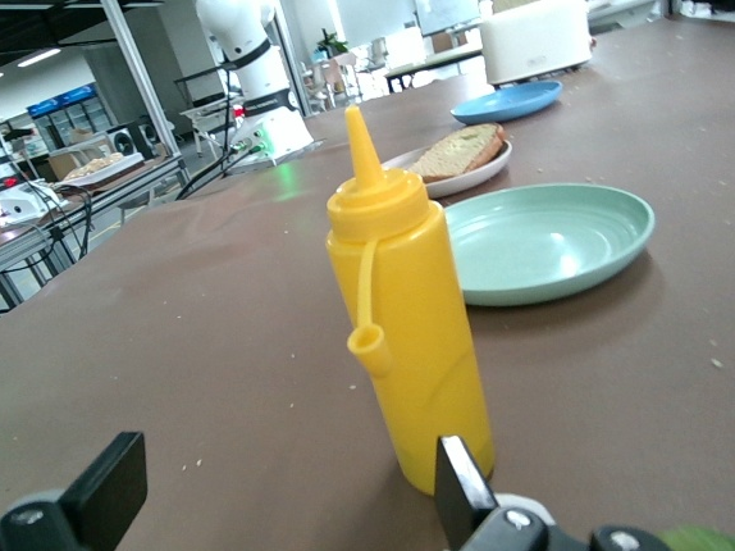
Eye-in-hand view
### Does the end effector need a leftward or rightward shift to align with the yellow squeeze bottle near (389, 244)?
right

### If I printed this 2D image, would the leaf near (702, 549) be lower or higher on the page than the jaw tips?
lower

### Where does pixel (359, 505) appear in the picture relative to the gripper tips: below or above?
below

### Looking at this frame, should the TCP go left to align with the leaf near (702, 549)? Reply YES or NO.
NO

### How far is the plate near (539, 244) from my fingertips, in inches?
13.0

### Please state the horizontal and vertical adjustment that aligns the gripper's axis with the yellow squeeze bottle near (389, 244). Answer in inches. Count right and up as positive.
[1.3, 2.6]

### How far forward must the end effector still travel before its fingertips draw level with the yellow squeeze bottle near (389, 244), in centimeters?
1.9

